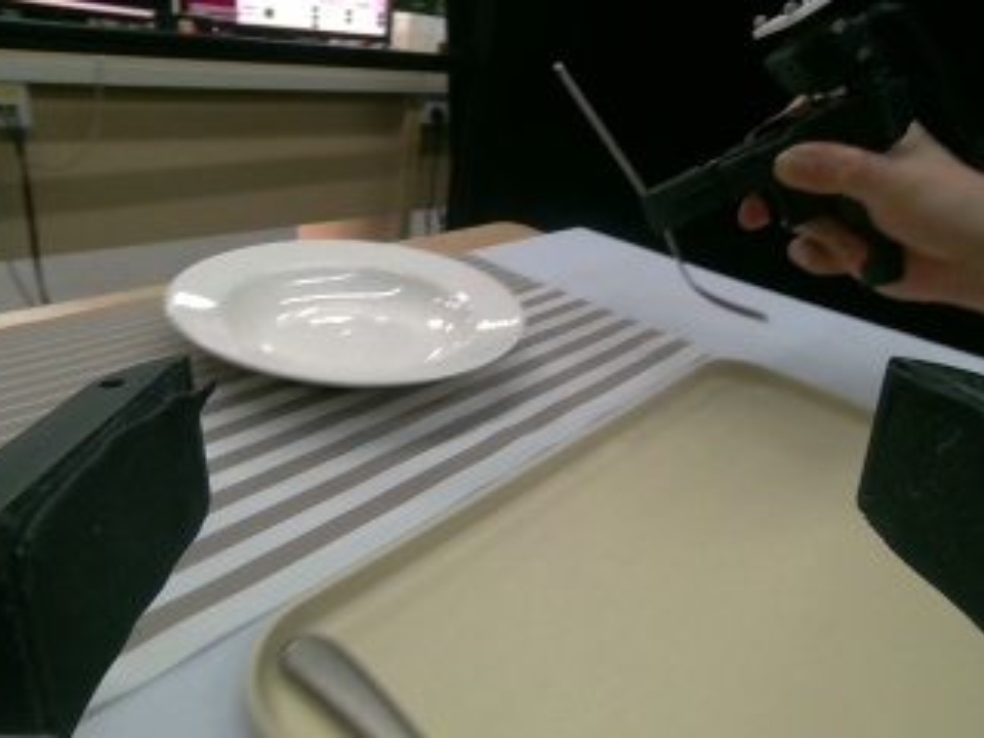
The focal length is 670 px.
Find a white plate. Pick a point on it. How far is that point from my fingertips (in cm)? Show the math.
Where the fingertips would meet: pixel (520, 381), depth ~ 11.2 cm
White plate: pixel (345, 315), depth ~ 45.7 cm
Forward = object depth - fingertip depth = 45.7 - 11.2 = 34.5 cm
Right of the fingertips ~ -8.8 cm
Down from the fingertips ~ -3.9 cm
Distance = sqrt(forward**2 + right**2 + down**2) = sqrt(34.5**2 + (-8.8)**2 + (-3.9)**2) = 35.8 cm
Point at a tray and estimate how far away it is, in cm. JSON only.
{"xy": [665, 591], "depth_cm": 26.6}
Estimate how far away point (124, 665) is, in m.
0.211
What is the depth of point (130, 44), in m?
1.046
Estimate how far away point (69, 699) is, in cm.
6.3
